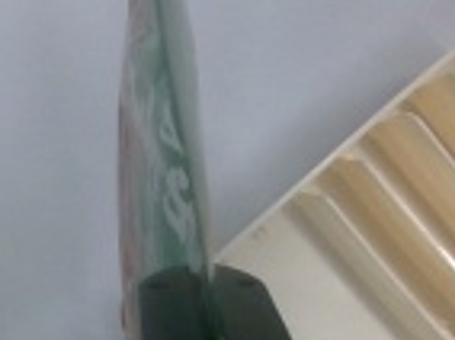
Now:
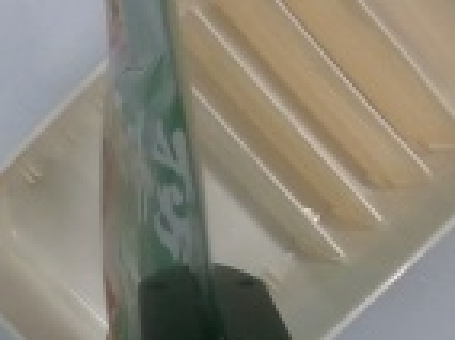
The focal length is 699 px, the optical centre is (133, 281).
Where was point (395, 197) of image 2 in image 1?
out of view
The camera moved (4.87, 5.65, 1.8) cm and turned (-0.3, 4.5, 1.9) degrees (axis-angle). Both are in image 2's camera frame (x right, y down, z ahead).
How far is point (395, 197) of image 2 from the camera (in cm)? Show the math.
Same point in image 1: out of view, so can't triangulate
Estimated depth ≈ 32.2 cm
